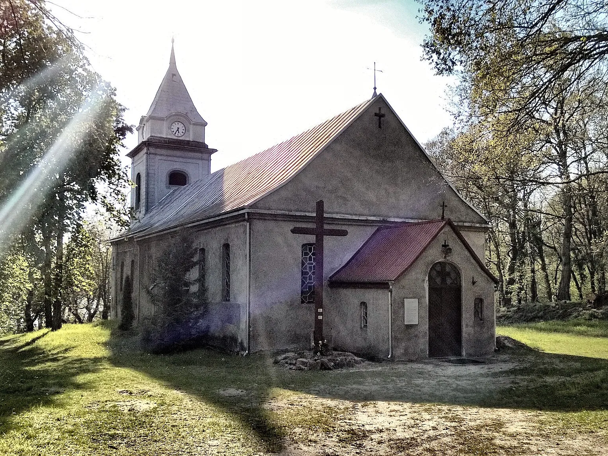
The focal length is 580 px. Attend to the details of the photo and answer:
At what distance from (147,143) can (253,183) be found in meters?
13.9

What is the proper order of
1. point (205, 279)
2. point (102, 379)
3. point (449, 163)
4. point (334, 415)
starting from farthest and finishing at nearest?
point (449, 163) > point (205, 279) > point (102, 379) > point (334, 415)

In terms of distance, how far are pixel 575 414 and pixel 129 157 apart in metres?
32.2

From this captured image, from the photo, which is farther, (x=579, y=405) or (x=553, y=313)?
(x=553, y=313)

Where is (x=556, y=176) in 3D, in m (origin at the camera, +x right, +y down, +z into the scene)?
(5.64, -1.14, 13.05)

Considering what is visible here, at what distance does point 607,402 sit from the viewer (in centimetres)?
964

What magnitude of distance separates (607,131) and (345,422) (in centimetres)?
981

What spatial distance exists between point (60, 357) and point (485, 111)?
14.8 metres

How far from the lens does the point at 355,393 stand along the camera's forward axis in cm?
1167

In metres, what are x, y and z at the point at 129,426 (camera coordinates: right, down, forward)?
(-2.62, 2.97, 8.62)

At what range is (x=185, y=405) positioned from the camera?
10204 millimetres

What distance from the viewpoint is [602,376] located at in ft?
36.8

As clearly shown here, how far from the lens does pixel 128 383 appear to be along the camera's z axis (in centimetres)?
1267

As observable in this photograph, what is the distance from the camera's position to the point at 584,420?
8572 millimetres

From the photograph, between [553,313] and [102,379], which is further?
[553,313]

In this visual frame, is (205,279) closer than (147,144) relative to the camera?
Yes

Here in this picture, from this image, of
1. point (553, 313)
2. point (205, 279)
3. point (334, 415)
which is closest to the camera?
point (334, 415)

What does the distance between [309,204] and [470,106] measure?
6.98 metres

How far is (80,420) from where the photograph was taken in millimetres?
8796

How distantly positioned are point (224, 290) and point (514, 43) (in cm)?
1230

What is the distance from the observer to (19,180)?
1990 centimetres

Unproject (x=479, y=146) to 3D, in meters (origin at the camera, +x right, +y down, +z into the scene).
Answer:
(4.32, -2.02, 14.38)

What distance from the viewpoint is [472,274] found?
700 inches
